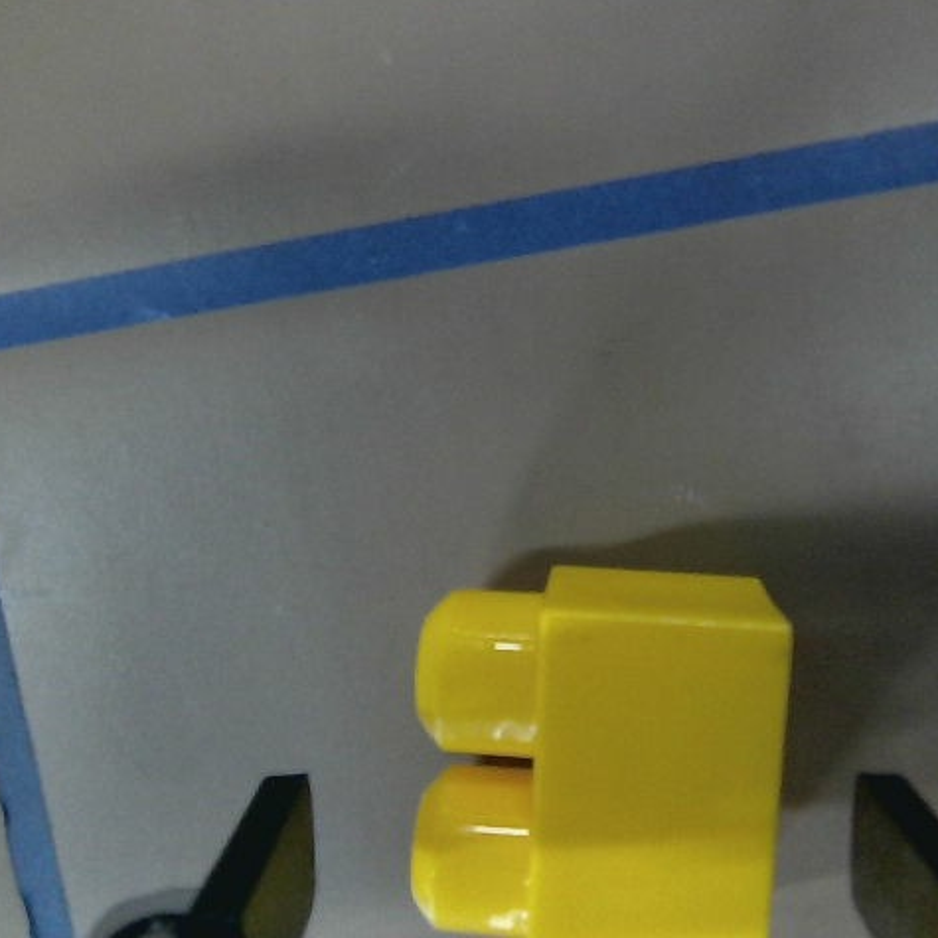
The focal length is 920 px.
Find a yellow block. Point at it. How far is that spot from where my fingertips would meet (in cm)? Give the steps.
Where the fingertips would meet: at (589, 796), depth ≈ 16.0 cm
Yellow block: at (638, 686), depth ≈ 13.7 cm
Ahead = object depth - fingertip depth = 13.7 - 16.0 = -2.3 cm
Right of the fingertips ≈ 0.6 cm
Down from the fingertips ≈ -2.5 cm
Straight-line distance = √(ahead² + right² + down²) = √((-2.3)² + 0.6² + (-2.5)²) = 3.4 cm
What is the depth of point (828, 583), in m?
0.17
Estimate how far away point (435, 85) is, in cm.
16.2
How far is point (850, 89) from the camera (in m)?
0.15
